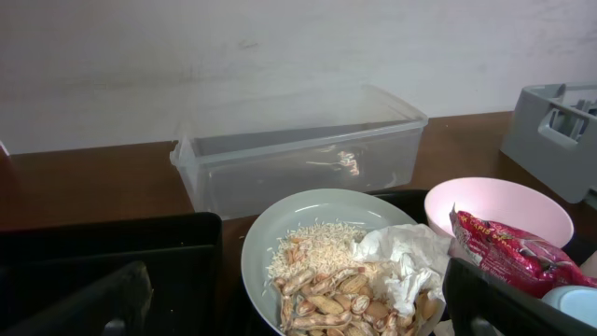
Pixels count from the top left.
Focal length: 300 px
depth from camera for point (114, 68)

0.557 metres

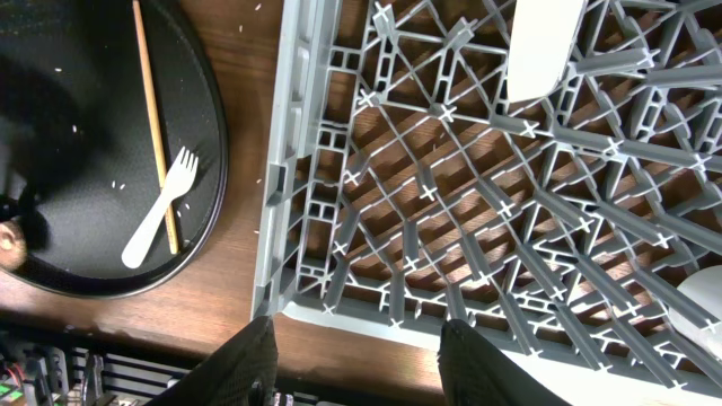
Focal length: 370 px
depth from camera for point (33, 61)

0.353 metres

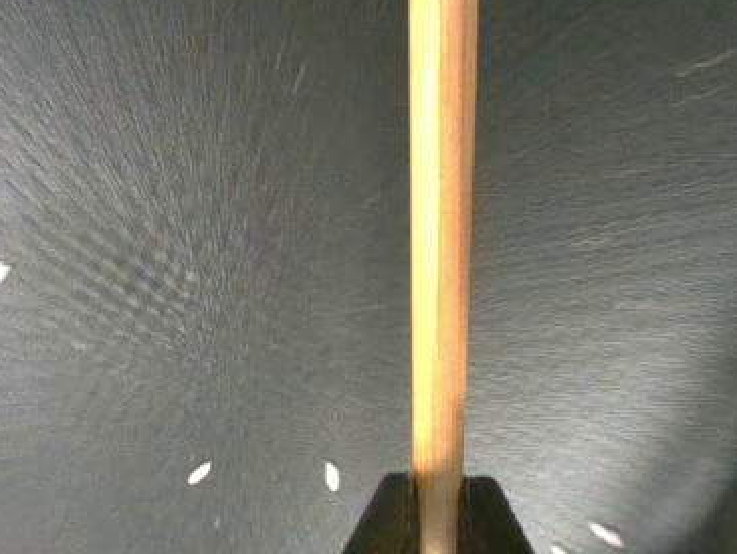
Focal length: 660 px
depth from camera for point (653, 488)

0.169 metres

